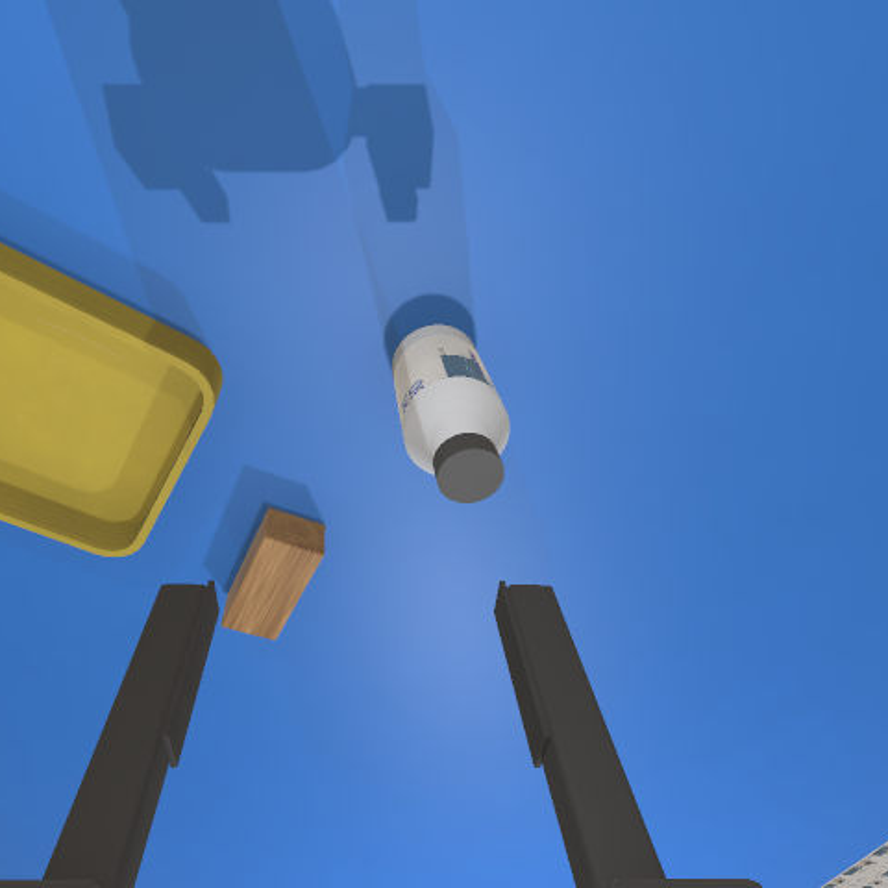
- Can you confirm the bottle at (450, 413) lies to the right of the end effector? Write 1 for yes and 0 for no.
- 1
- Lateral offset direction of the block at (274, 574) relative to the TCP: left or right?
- left
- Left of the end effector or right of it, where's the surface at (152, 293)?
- left
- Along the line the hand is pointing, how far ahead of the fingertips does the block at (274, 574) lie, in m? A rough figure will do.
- roughly 0.18 m
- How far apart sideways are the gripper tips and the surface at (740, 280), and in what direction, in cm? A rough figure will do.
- 22 cm to the right
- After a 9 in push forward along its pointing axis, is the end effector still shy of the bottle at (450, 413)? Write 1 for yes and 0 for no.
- 0
